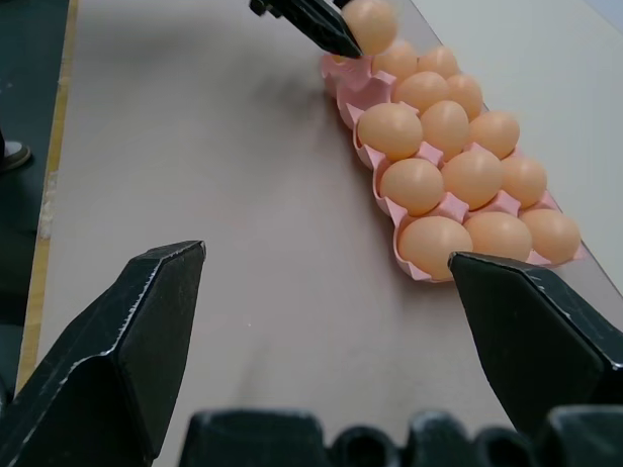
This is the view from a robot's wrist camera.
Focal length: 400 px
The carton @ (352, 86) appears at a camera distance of 13.2 inches.
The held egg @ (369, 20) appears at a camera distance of 11.6 inches.
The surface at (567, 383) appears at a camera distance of 2.5 inches.
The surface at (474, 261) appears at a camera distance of 3.6 inches.
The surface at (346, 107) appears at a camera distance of 12.2 inches.
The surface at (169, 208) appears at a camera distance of 10.0 inches.
